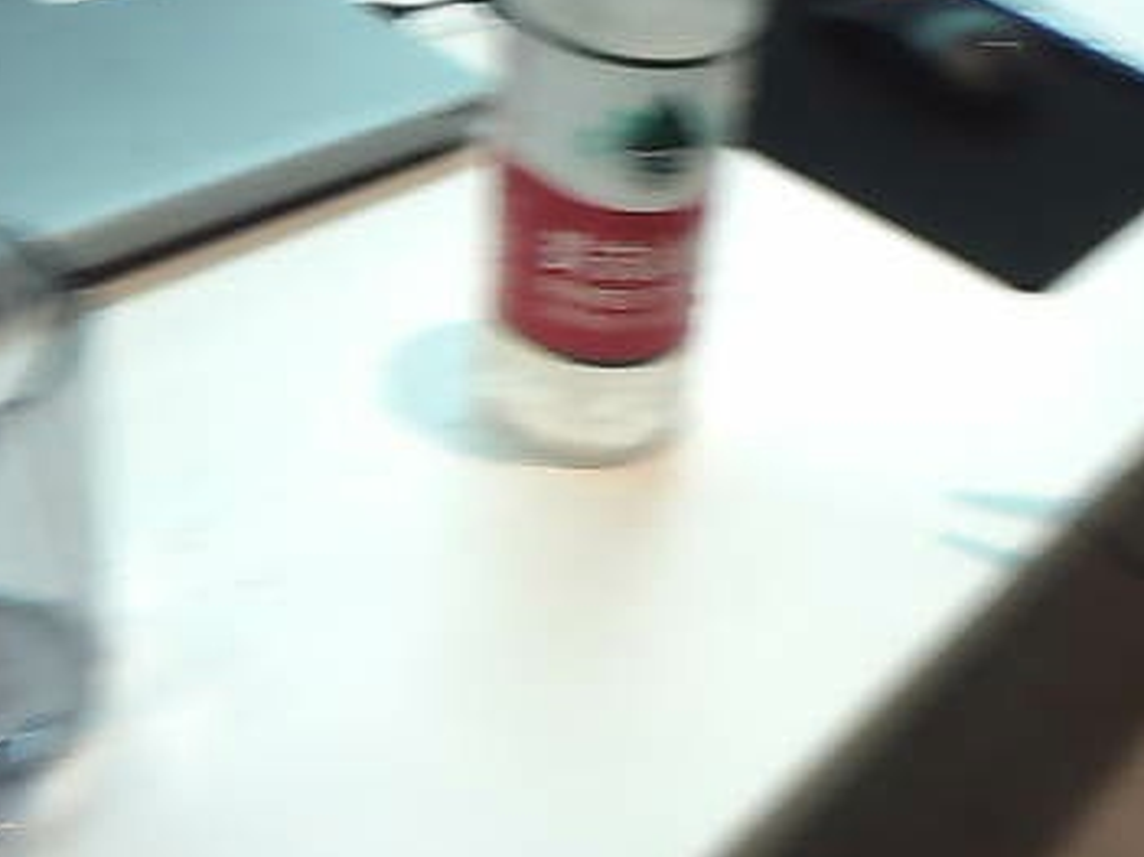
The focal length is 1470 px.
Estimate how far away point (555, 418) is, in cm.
41.2
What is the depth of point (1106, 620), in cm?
160.3
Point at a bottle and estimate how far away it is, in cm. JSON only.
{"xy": [611, 70], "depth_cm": 34.4}
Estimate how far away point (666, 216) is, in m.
0.372
